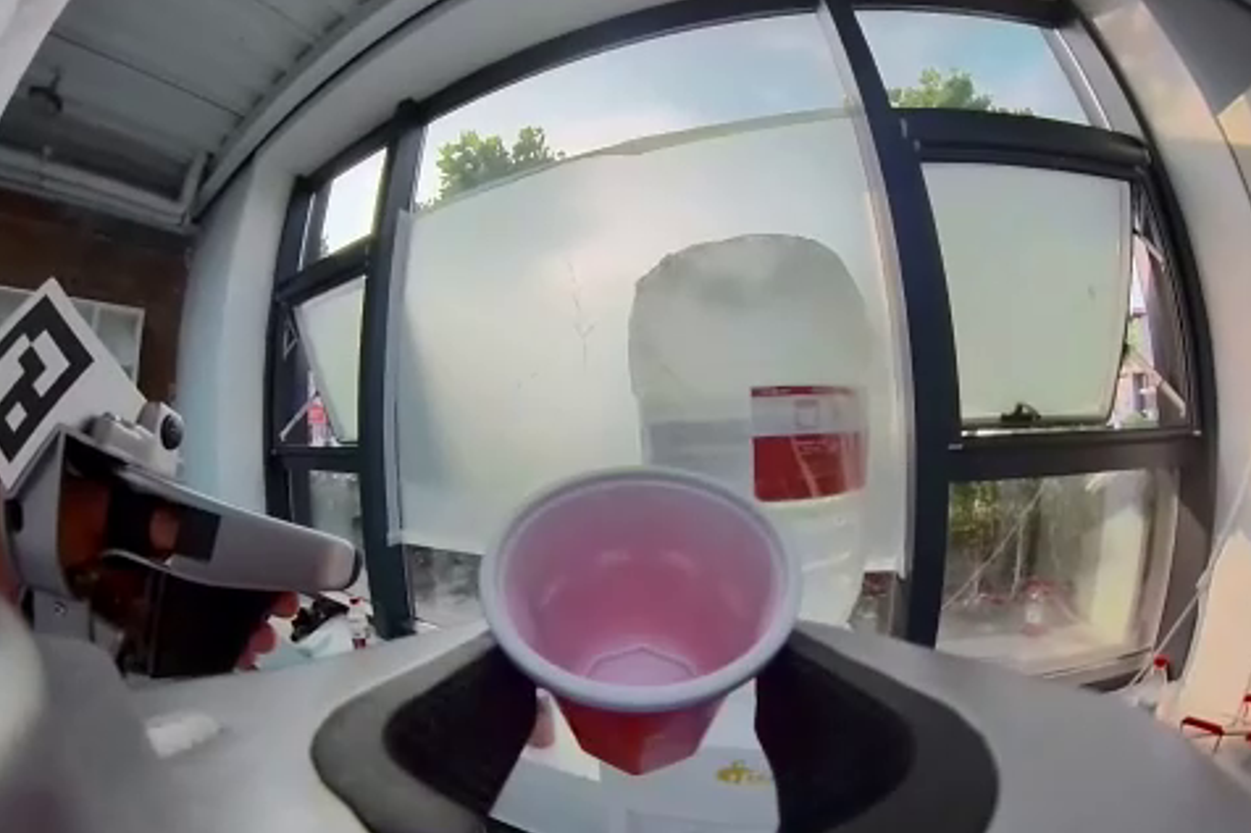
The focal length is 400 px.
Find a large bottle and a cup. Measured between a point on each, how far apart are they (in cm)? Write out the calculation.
Large bottle: pixel (752, 350), depth ≈ 33.4 cm
Cup: pixel (639, 592), depth ≈ 10.7 cm
Gap in the image plane ≈ 14.5 cm
Depth gap = 33.4 - 10.7 = 22.7 cm
Straight-line distance = sqrt(gap in the image plane^2 + depth gap^2) = sqrt(14.5^2 + 22.7^2) = 26.9 cm
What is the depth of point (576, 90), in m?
1.141
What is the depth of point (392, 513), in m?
1.298
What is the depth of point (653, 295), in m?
0.403
